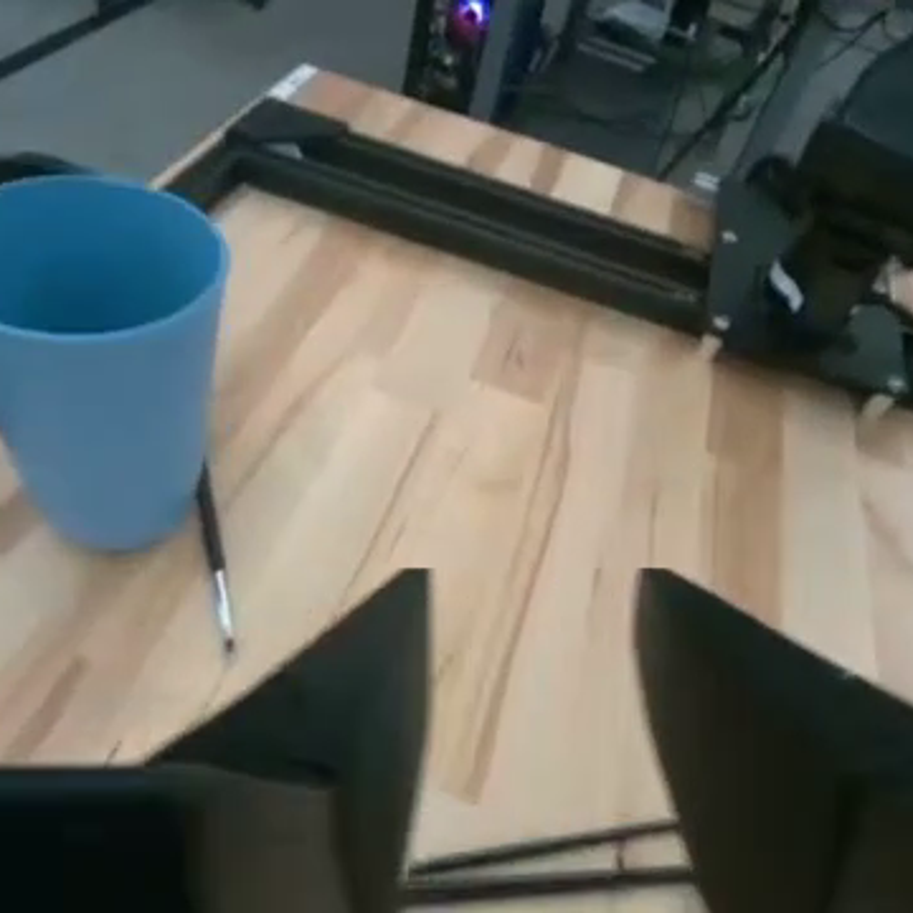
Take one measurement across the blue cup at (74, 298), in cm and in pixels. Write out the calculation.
Actual span: about 12.4 cm
Edges: (46, 519), (90, 177)
Span in the image = sqrt((90 - 46)^2 + (519 - 177)^2) = 345 px
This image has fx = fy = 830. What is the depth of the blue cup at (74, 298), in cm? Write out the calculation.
Distance = focal length * actual span / span in the image = 830 * 12.4 / 345 = 29.8 cm
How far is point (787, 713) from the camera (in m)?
0.068
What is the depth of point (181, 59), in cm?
241.3
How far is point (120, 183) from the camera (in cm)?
27.9
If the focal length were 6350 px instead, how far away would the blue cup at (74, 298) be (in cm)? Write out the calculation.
Distance = focal length * actual span / span in the image = 6350 * 12.4 / 345 = 228.2 cm
